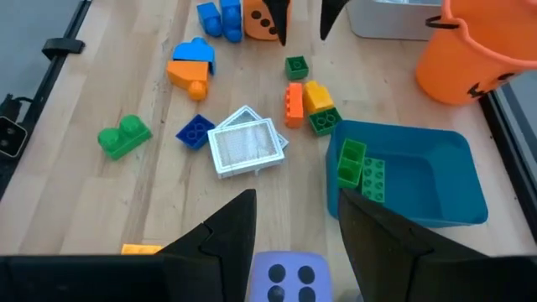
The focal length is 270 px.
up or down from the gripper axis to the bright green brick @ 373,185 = Down.
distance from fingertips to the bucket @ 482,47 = 38.1 centimetres.
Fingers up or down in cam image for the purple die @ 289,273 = Down.
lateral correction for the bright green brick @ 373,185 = Right.
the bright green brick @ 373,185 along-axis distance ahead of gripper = 23.5 centimetres.
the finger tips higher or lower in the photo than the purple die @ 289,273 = Higher.
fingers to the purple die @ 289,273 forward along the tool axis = 10.7 centimetres.
